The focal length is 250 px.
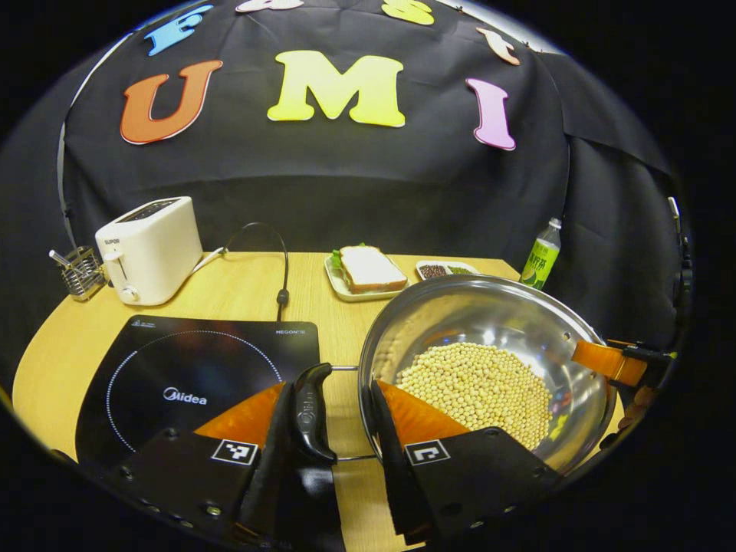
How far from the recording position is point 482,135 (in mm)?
542

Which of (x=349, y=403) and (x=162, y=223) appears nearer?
(x=349, y=403)

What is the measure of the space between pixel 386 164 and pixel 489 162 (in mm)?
320

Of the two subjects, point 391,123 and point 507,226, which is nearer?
point 391,123

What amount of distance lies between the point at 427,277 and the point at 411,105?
20.05 inches

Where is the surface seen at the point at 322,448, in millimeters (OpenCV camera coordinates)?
(-19, 97, 91)

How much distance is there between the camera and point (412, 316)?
226 millimetres

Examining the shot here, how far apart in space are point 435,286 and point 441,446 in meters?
0.19

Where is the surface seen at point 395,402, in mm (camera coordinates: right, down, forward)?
(17, 75, 114)

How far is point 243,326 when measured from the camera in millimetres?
243

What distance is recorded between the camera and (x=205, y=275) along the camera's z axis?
39.0 centimetres

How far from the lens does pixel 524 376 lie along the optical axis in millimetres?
207

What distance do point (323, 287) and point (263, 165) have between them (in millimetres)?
373

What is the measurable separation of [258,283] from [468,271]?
41.8 cm

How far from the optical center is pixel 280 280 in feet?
1.34

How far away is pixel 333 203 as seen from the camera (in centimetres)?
58.6

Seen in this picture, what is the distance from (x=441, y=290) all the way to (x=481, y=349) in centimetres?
9.4

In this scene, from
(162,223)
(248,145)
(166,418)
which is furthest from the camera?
(248,145)

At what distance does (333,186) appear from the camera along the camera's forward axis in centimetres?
56.4

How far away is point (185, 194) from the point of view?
0.45m

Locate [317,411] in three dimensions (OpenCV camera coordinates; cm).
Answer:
(-2.5, 8.3, 11.1)

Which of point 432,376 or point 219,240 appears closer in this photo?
point 432,376

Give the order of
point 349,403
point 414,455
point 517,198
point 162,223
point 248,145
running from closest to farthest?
point 414,455 < point 349,403 < point 162,223 < point 248,145 < point 517,198
